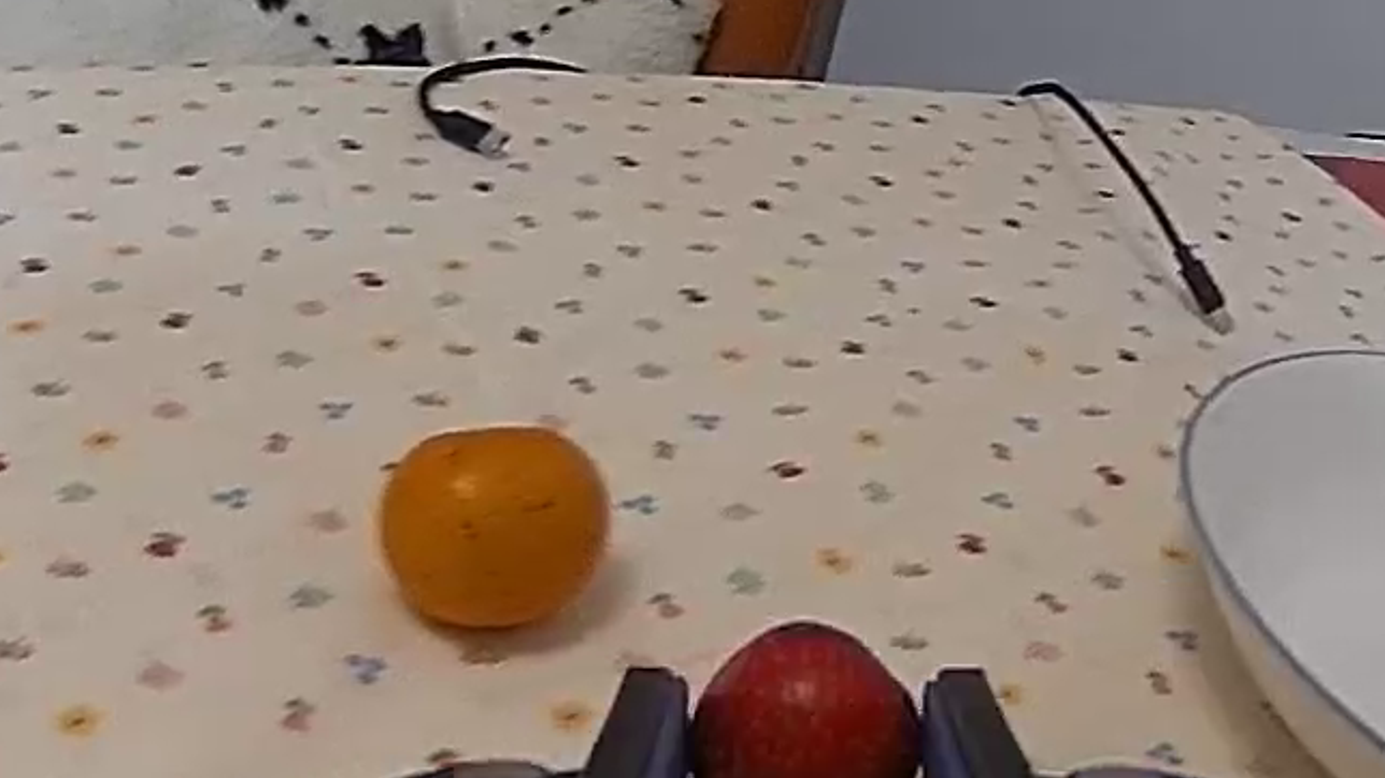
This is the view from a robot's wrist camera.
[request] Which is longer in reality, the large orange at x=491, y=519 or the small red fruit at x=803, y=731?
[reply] The large orange
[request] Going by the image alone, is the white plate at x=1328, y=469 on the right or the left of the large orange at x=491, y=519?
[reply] Right
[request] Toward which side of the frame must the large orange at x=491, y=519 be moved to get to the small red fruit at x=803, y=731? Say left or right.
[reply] Right
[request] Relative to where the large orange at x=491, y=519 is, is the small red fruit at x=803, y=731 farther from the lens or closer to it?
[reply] Closer
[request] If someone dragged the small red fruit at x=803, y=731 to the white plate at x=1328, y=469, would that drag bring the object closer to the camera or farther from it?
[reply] Farther
